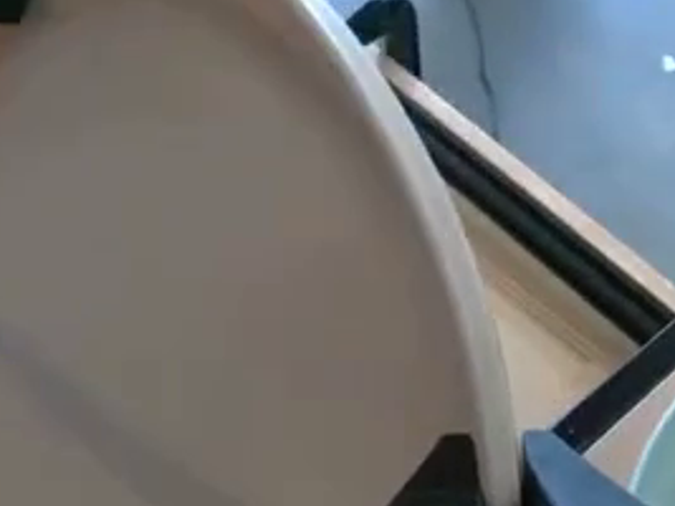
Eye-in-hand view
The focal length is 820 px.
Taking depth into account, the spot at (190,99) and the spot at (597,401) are 15.6 cm apart.
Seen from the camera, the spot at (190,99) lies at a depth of 13.9 cm.
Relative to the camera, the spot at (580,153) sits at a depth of 164.5 cm.
